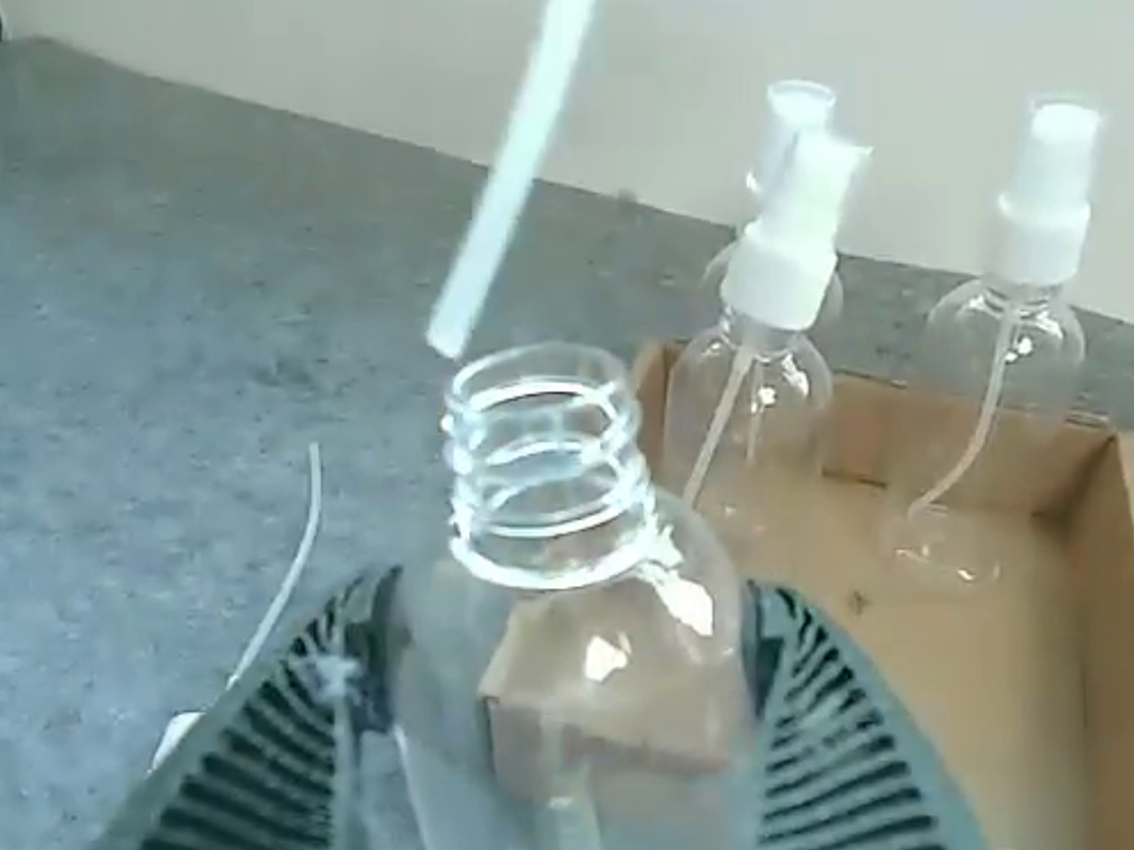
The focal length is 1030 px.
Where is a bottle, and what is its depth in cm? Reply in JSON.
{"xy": [573, 702], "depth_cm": 10.5}
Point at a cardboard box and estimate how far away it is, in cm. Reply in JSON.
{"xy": [1036, 677], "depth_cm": 28.8}
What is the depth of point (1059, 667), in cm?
29.1
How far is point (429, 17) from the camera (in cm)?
52.3
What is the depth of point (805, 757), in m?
0.093
